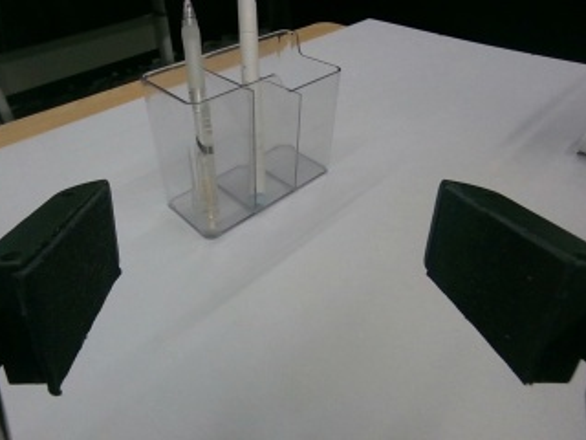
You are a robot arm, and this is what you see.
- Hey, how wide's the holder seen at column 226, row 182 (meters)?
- about 0.131 meters
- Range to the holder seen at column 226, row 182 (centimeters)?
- about 25.9 centimeters
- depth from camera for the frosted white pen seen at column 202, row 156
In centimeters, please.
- about 23.8 centimeters
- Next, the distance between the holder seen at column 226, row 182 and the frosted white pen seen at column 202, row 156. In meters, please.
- about 0.028 meters
